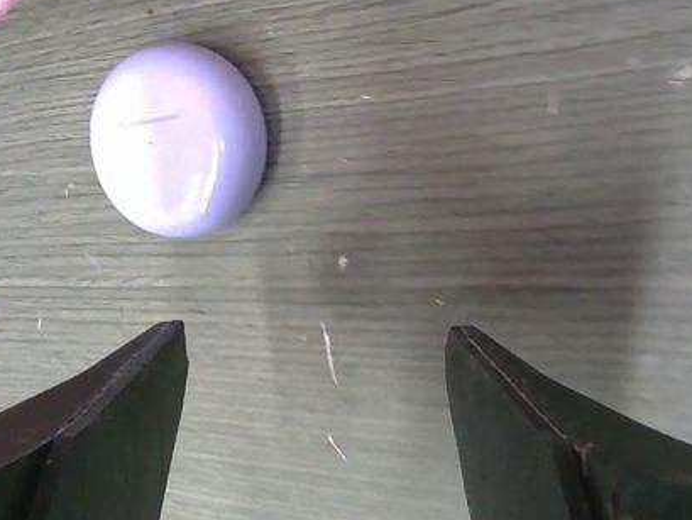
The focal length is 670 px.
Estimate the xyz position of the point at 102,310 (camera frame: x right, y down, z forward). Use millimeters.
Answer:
(-76, 16, 205)

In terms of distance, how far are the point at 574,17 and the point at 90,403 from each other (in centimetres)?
12.0

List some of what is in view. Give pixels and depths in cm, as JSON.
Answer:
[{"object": "lilac charging case", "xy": [178, 139], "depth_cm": 15.9}]

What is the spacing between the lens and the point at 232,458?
0.194 meters

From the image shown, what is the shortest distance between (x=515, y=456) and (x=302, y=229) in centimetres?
9.0

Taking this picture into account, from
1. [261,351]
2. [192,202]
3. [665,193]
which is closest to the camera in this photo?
[665,193]

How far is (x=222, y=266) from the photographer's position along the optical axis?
7.27 inches

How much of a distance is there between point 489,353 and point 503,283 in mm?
34

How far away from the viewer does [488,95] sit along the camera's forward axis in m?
0.150

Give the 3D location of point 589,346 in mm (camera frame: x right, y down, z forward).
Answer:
(54, 19, 150)

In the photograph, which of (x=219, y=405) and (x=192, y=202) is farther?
(x=219, y=405)

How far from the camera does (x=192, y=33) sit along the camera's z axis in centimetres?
17.6

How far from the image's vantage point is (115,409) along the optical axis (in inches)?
4.02

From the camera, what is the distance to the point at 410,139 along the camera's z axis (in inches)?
6.22

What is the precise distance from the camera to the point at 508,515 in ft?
0.338

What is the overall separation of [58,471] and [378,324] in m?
0.099

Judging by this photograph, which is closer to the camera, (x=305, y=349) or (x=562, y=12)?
(x=562, y=12)

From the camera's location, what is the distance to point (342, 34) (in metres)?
0.160
